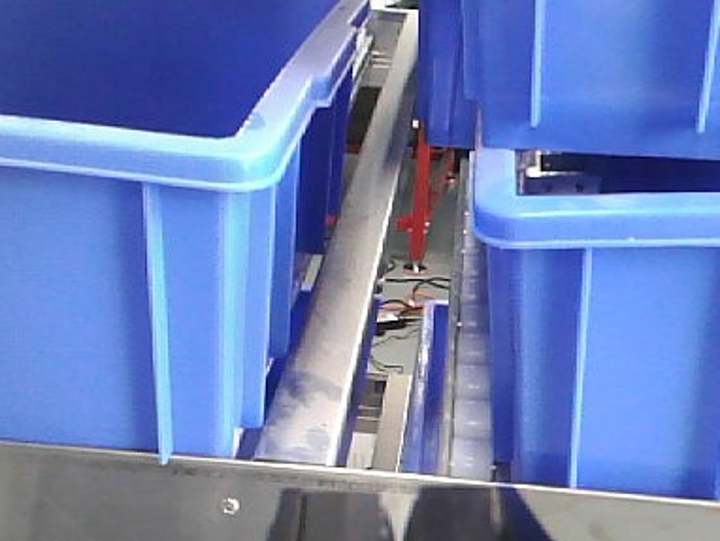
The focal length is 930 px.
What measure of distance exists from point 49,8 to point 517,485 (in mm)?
462

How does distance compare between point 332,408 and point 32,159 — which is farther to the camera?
point 332,408

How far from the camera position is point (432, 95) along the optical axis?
2.780 ft

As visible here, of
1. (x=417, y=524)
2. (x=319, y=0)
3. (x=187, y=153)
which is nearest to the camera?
(x=417, y=524)

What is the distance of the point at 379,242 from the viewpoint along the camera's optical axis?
64.1 centimetres

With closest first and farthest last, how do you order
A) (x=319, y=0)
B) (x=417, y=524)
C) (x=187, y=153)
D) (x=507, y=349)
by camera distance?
(x=417, y=524), (x=187, y=153), (x=507, y=349), (x=319, y=0)

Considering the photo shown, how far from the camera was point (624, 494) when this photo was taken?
0.415 meters

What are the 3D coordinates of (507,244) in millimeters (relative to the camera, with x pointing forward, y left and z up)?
(355, -56, 10)

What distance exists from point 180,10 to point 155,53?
0.116ft

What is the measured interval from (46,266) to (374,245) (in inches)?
11.29

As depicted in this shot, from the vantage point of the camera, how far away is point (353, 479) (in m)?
0.419

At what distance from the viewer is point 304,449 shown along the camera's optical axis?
42.9 cm

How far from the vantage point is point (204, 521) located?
0.433 meters

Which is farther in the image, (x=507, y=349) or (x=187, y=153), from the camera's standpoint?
(x=507, y=349)

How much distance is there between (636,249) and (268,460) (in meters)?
0.186

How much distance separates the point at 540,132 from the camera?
0.397m

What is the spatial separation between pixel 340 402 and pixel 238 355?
2.84 inches

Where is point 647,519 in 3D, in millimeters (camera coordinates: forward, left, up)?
(415, -129, -112)

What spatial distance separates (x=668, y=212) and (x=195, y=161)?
0.176m

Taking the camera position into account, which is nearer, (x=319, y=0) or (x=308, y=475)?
(x=308, y=475)

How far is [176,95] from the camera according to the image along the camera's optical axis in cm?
66.9

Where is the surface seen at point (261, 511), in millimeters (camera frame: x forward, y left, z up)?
(427, 45, -111)

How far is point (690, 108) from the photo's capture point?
375mm
